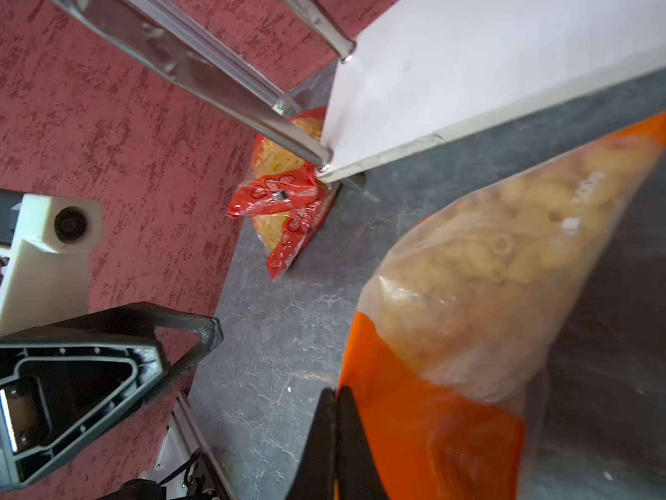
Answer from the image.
### What is the direct line distance between the spot at (134,365) and the spot at (389,224)?
a) 26.6 centimetres
b) 16.6 centimetres
a

### Give the depth of the spot at (575,487) relative to the camera.
a) 110.6 centimetres
b) 31.5 centimetres
c) 59.1 centimetres
d) 16.8 centimetres
d

### Quick one: depth of the spot at (389,224)?
a) 10.4 centimetres
b) 18.6 centimetres
c) 33.2 centimetres
c

